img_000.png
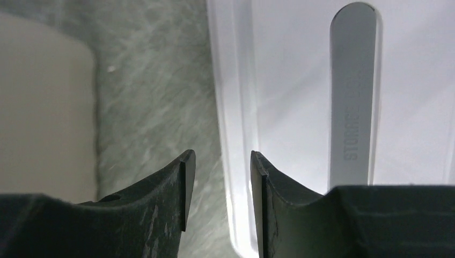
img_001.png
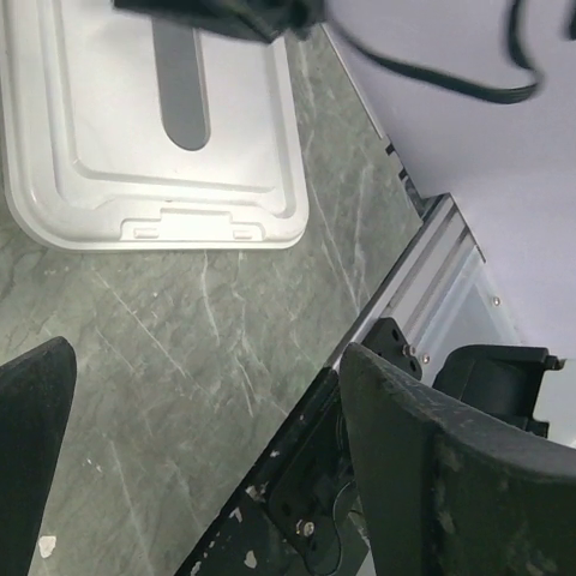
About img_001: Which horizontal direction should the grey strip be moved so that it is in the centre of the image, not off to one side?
right
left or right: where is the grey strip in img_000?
right
